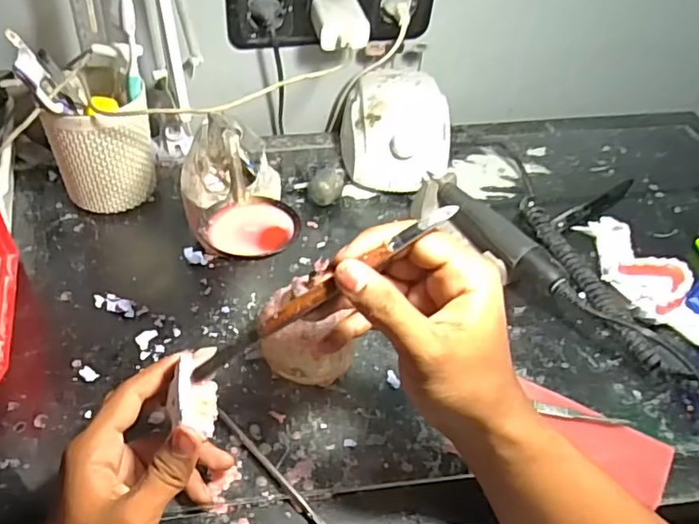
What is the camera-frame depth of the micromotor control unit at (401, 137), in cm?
62.8
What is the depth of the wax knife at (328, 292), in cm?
32.8
